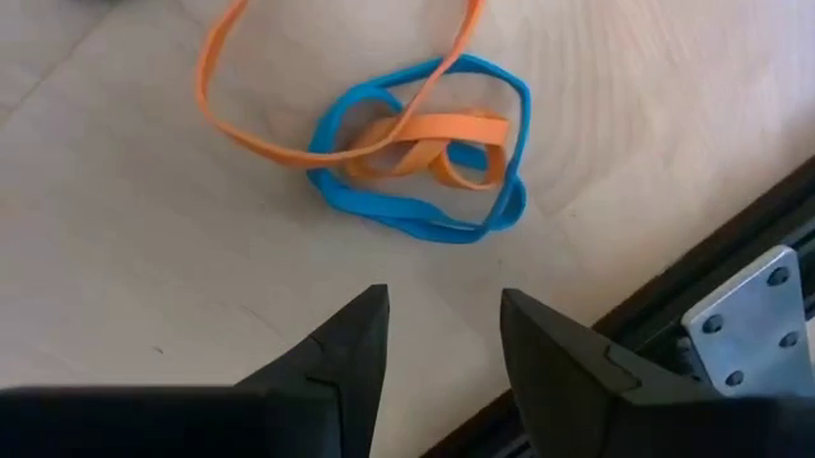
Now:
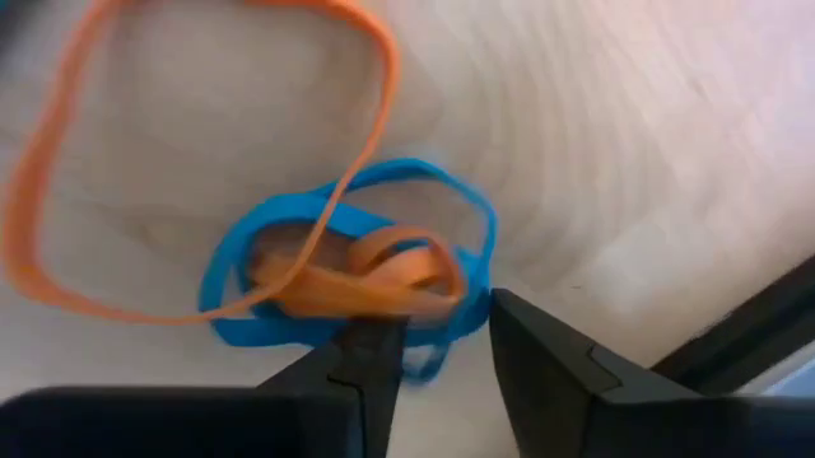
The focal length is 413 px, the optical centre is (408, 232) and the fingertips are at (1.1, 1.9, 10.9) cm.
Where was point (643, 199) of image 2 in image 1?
[628, 142]
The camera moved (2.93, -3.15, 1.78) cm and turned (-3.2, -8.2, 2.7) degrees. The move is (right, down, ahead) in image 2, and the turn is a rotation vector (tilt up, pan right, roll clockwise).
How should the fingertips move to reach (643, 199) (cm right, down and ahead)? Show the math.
In image 1: (628, 142)
Lens distortion: small
With the camera's turn undone = (628, 142) rotated by (3.2, 8.2, -2.7) degrees = (709, 95)
Parallax in y = 95 - 199 = -104 px
Pixels from centre = 95 - 232 = -137 px
Depth = (focal length * move down - pixels from centre * move ahead) / parallax = (413 * (-3.15) - (-137) * 1.78) / (-104) = (-1300.95 - (-243.86)) / (-104) = -1057.09 / (-104) = 10.2 cm
Right of the camera = (x - centre x) * depth / focal length = (643 - 408) * 10.2 / 413 = 5.8 cm
Down from the camera = (y - centre y) * depth / focal length = (199 - 232) * 10.2 / 413 = -0.8 cm
From the fingertips = (right, down, depth) - fingertips = (5.8, -0.8, 10.2) - (1.1, 1.9, 10.9) = (4.7, -2.7, -0.7) cm
Between the fingers? no
